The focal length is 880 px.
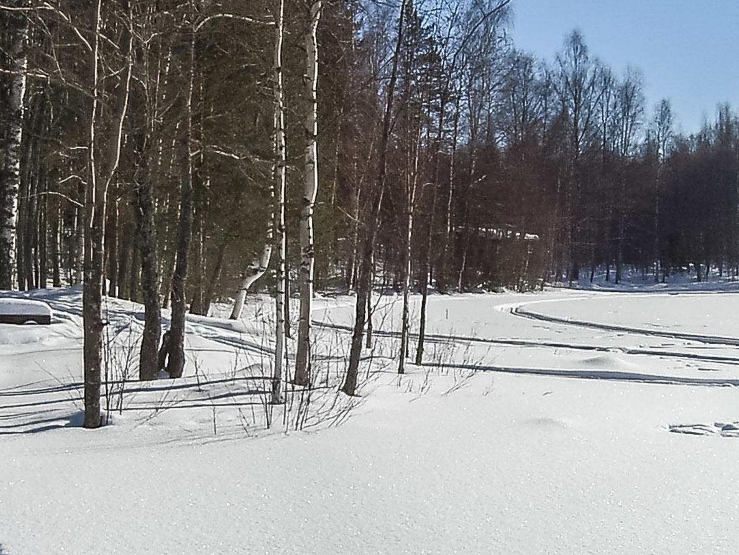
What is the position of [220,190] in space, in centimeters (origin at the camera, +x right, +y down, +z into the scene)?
(-288, -169, 1720)

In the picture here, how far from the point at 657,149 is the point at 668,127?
288cm

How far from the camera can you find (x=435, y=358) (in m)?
13.1

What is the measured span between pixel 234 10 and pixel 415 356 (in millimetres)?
6156

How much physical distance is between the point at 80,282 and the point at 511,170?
19781mm

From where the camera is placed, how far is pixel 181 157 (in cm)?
1075

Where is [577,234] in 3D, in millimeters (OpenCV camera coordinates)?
(12329, -2520, 51710)

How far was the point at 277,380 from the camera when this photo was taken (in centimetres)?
795

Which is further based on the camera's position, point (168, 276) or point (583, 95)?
point (583, 95)

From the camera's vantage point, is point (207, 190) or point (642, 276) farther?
point (642, 276)

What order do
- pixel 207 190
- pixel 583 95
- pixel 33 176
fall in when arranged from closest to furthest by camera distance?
pixel 207 190 < pixel 33 176 < pixel 583 95

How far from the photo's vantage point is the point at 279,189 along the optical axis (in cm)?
846

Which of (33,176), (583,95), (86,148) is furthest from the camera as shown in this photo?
(583,95)

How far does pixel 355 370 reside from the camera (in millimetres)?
8732

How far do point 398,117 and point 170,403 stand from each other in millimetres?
4303

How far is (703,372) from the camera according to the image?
11.8 metres

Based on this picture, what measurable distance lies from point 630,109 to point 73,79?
56919 mm

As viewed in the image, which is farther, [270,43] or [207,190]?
[207,190]

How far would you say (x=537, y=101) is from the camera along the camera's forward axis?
52.1 meters

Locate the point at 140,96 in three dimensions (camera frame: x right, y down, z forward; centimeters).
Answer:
(-252, -199, 980)

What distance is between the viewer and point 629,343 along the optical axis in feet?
54.5

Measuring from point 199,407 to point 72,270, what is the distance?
20.6 metres

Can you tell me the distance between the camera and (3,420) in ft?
25.5
